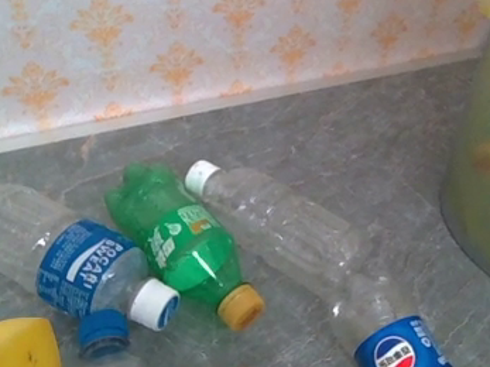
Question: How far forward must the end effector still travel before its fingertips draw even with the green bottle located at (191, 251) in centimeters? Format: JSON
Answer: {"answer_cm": 25.5}

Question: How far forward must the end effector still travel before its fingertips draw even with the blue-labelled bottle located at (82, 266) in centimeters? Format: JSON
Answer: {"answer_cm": 22.5}

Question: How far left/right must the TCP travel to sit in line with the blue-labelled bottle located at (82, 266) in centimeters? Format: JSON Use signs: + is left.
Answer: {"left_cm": 16.1}

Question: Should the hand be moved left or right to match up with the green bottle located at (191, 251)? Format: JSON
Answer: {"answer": "left"}

